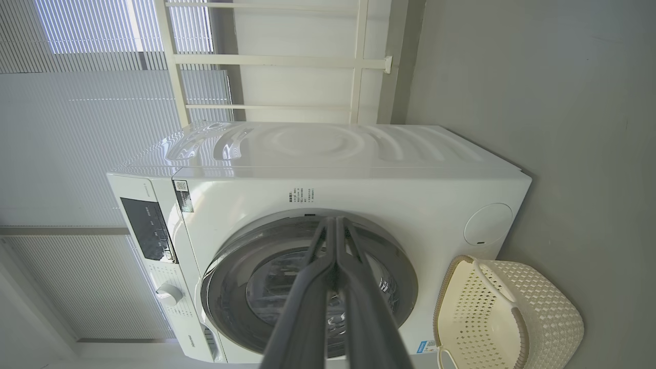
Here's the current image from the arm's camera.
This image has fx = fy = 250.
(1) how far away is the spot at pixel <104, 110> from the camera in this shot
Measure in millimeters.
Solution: 1181
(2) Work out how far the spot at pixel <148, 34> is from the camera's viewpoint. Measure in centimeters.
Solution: 106.9
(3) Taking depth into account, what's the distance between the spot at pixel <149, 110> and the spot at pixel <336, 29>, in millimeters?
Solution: 966
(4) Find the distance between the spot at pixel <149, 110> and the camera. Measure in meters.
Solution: 1.197
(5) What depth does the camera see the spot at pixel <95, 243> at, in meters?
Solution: 1.517
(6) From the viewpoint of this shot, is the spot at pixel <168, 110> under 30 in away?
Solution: No
